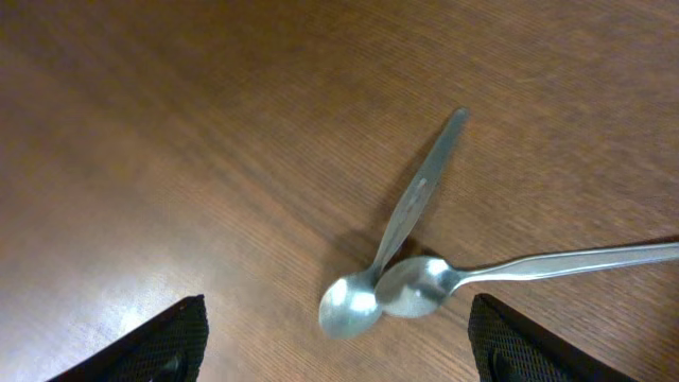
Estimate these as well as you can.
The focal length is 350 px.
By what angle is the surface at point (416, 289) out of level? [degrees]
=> 14
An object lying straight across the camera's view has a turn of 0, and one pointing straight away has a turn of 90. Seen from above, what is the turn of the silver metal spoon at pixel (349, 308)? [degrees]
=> 54
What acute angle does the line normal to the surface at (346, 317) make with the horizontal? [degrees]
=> 82
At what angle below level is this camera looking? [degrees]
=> 77
